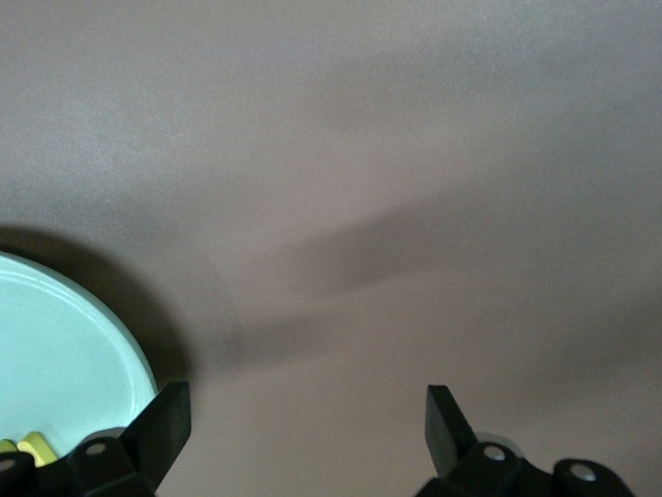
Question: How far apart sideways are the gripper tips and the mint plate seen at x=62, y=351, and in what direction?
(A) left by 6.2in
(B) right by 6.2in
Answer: A

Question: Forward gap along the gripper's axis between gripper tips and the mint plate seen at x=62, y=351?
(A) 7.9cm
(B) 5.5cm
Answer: A

